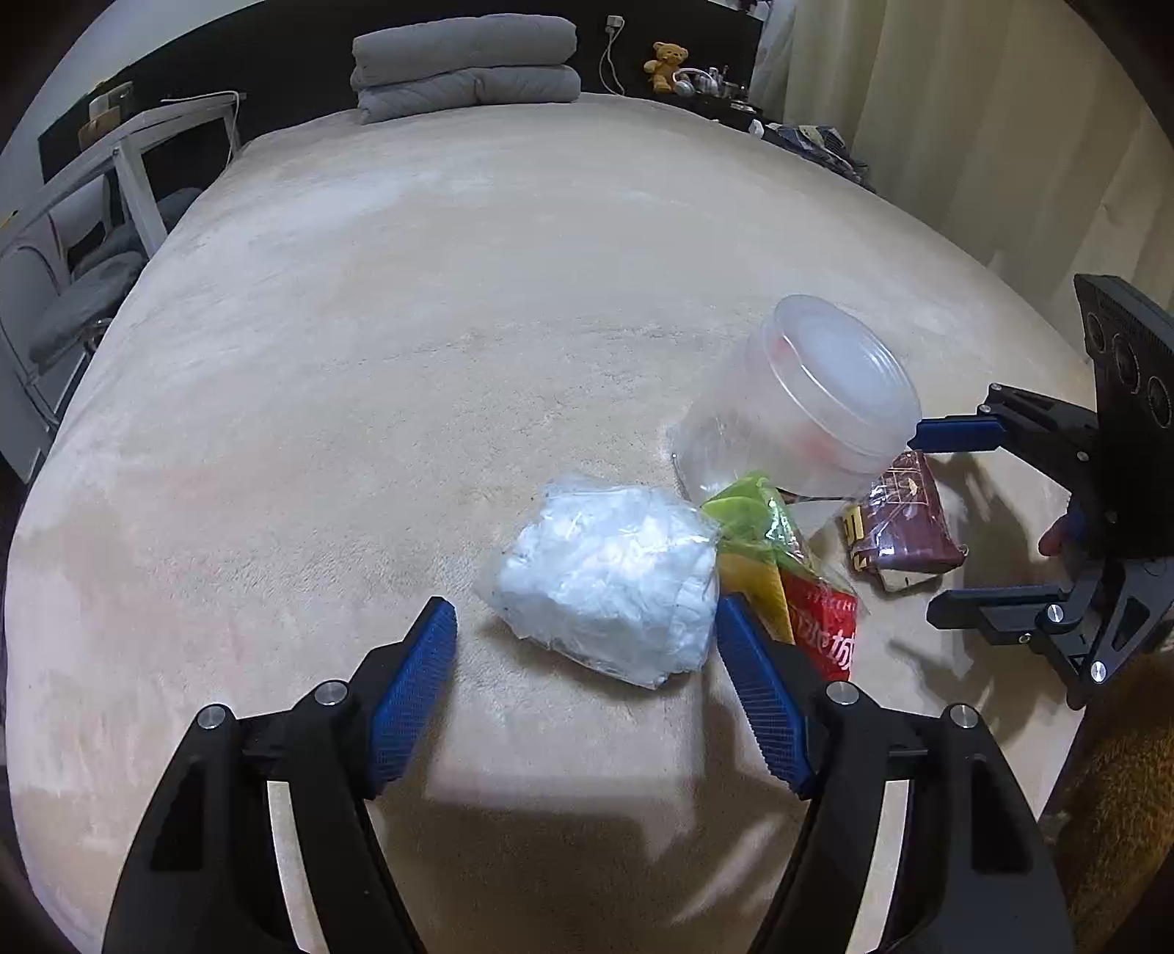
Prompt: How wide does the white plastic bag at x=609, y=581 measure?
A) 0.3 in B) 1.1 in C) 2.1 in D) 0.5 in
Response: C) 2.1 in

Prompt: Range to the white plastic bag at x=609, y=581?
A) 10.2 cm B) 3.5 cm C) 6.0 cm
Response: A) 10.2 cm

